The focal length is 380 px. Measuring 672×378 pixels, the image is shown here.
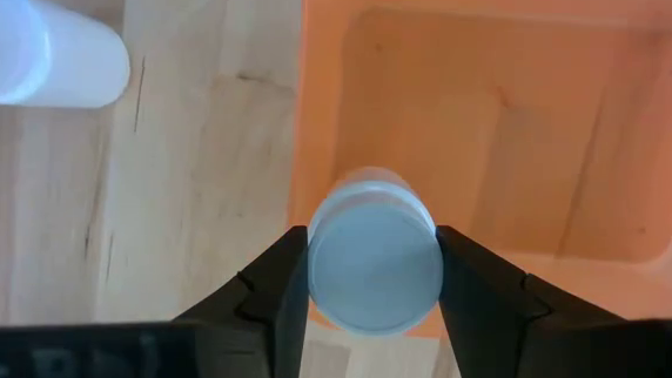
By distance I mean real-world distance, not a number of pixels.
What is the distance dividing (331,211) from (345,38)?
10.2cm

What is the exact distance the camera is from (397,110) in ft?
0.576

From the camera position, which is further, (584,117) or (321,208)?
(584,117)

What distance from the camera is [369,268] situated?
100mm

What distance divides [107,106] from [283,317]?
165 mm

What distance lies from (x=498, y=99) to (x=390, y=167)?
0.190 ft

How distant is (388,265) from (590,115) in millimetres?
136

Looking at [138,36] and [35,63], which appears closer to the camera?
[35,63]

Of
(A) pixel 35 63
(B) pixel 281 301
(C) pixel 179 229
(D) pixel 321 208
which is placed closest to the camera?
(B) pixel 281 301

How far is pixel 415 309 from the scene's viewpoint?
0.331 feet

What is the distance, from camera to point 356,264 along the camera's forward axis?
10.0 centimetres

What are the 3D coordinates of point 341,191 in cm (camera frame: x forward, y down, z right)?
(11.0, 0.1, 0.2)

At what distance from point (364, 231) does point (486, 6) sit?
0.421 feet

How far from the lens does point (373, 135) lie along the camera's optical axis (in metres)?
0.178

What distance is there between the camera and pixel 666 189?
0.176m

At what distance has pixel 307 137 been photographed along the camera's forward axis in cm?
18.0

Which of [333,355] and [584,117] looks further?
[333,355]

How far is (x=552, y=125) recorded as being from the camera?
0.566 ft

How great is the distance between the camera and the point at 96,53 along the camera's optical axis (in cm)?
15.9

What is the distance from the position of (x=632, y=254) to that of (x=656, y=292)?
0.96 inches

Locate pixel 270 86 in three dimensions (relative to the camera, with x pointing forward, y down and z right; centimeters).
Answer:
(18.2, -4.9, -3.1)

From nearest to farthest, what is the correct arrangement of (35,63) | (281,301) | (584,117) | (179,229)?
(281,301) → (35,63) → (584,117) → (179,229)

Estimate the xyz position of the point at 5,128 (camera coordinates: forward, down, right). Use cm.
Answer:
(18.8, -3.0, -16.2)
